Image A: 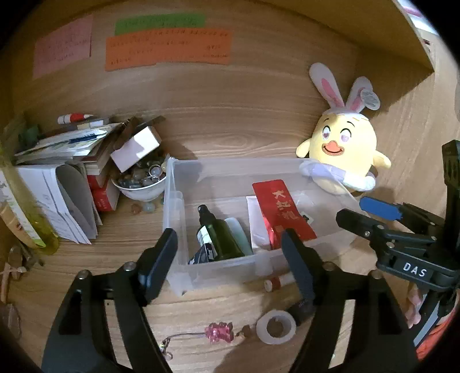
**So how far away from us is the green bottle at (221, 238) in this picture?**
~0.184 metres.

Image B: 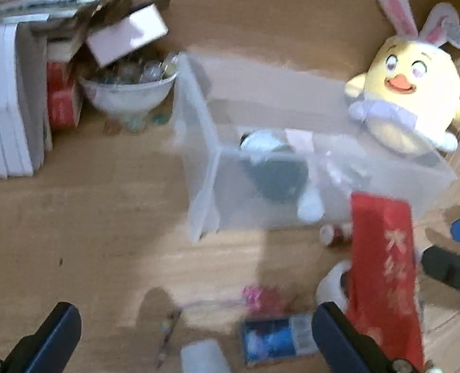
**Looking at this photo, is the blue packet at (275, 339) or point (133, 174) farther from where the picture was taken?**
Point (133, 174).

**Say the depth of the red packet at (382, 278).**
~0.155 metres.

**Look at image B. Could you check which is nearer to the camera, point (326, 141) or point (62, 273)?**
Point (62, 273).

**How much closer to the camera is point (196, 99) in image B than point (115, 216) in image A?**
0.052 metres.

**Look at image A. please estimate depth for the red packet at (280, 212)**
~0.243 metres.

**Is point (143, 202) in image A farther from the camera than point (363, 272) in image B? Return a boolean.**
True

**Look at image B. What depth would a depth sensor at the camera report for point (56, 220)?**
~0.185 metres.

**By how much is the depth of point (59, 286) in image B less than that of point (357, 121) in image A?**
0.108 metres.

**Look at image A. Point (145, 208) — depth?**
~0.260 metres.

